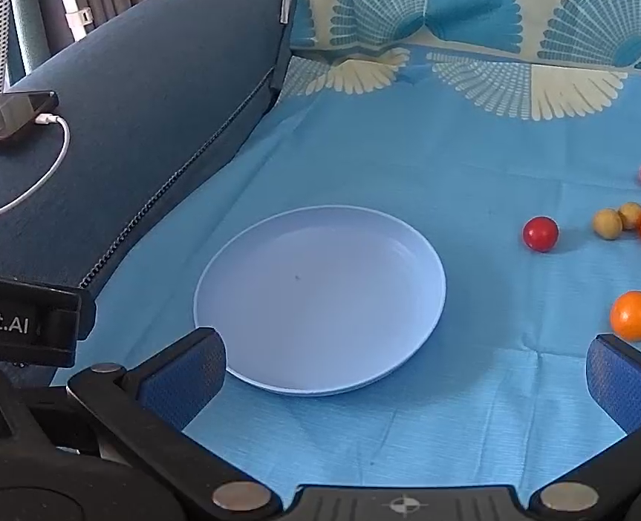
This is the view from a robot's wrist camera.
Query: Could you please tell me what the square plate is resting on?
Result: The plate is actually round, and it is resting on a blue cloth.
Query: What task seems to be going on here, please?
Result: Possibly picking up small round items to put on a plate
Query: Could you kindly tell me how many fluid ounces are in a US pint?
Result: There are 16 US fluid ounces in a US pint.
Query: How far into the scene is the empty pale blue plate @ (321, 298), counting from the camera?
Result: 0.447 m.
Query: What is the distance between the camera and the surface at (103, 125)?
Result: 0.468 m.
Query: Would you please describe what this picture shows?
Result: A gripper with two dark fingers is held over a blue cloth with a pale, empty dish in the middle, some small round red, orange and tan items to the right, and a dark padded surface with a white cable on the left.
